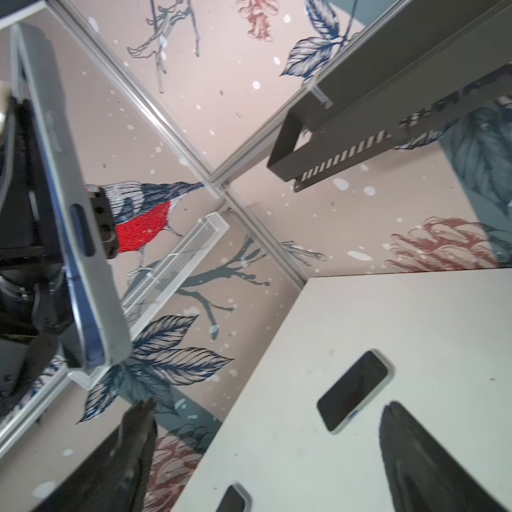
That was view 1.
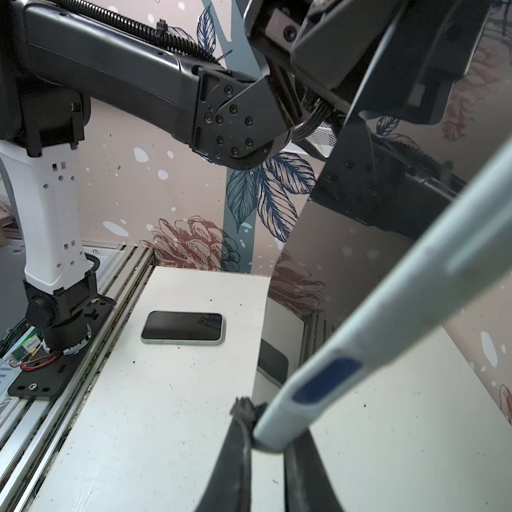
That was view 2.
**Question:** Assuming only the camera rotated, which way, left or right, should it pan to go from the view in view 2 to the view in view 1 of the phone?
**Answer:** Left.

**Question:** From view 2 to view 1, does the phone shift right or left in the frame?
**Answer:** Right.

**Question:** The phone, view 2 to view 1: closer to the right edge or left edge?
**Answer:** Right edge.

